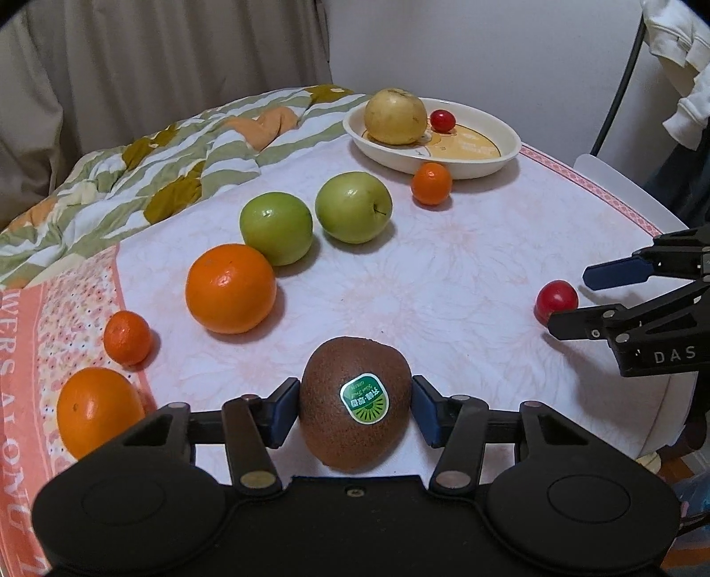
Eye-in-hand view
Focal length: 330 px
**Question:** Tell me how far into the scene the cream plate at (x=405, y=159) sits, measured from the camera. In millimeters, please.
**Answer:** I'd say 272 mm.

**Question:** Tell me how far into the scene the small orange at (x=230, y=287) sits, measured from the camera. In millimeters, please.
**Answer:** I'd say 177 mm.

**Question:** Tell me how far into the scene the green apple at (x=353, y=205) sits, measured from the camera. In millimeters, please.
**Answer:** I'd say 214 mm.

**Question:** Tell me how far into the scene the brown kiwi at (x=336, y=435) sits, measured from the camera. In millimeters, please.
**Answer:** I'd say 128 mm.

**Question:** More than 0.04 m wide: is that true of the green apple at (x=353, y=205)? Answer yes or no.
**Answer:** Yes

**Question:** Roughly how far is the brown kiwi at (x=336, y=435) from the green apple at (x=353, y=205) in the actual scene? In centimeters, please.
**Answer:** That's roughly 14.8 cm.

